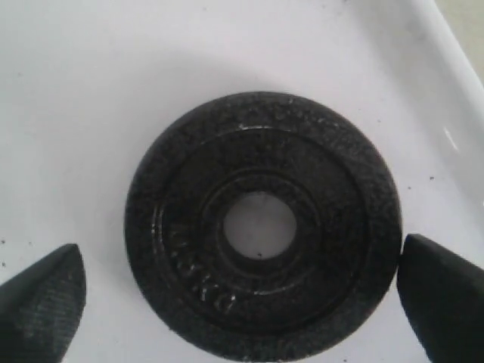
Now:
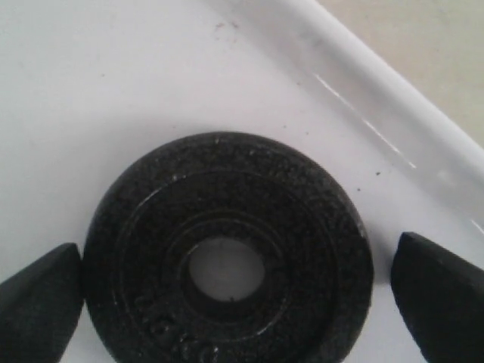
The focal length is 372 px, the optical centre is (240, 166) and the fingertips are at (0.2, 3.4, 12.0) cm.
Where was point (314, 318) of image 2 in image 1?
[334, 290]
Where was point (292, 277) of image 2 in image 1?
[322, 247]
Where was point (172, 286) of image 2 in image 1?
[209, 228]
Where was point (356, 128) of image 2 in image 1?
[426, 131]
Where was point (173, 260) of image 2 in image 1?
[217, 204]
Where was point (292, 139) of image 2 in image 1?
[362, 122]
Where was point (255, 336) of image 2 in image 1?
[274, 294]
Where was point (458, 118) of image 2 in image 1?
out of view
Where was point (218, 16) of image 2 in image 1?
out of view
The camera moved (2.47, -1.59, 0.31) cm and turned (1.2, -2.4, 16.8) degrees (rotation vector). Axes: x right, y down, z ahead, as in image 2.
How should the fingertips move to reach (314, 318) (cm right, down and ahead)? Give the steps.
Match in image 1: (334, 290)
Lens distortion: small
Corrected for the turn = (334, 290) rotated by (-1.2, 2.4, -16.8) degrees = (385, 265)
Disparity in x = 385 - 314 = 71 px
Pixels from centre = 385 - 240 = 145 px
Depth = (focal length * move right - pixels from centre * move ahead) / disparity = (372 * 2.47 - 145 * 0.31) / 71 = (918.84 - 44.95) / 71 = 873.89 / 71 = 12.3 cm
Right of the camera = (x - centre x) * depth / focal length = (314 - 240) * 12.3 / 372 = 2.4 cm
Down from the camera = (y - centre y) * depth / focal length = (318 - 166) * 12.3 / 372 = 5.0 cm
From the fingertips = (right, down, depth) - fingertips = (2.4, 5.0, 12.3) - (0.2, 3.4, 12.0) = (2.2, 1.6, 0.3) cm
Between the fingers? maybe
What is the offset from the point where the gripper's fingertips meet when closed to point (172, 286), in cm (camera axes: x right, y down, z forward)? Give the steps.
Match in image 1: (209, 228)
Lens distortion: small
Corrected for the turn = (209, 228) rotated by (-1.2, 2.4, -16.8) degrees = (245, 240)
Disparity in x = 245 - 172 = 73 px
Pixels from centre = 245 - 240 = 5 px
Depth = (focal length * move right - pixels from centre * move ahead) / disparity = (372 * 2.47 - 5 * 0.31) / 73 = (918.84 - 1.55) / 73 = 917.29 / 73 = 12.6 cm
Right of the camera = (x - centre x) * depth / focal length = (172 - 240) * 12.6 / 372 = -2.3 cm
Down from the camera = (y - centre y) * depth / focal length = (286 - 166) * 12.6 / 372 = 4.1 cm
From the fingertips = (right, down, depth) - fingertips = (-2.3, 4.1, 12.6) - (0.2, 3.4, 12.0) = (-2.5, 0.7, 0.6) cm
Between the fingers? maybe
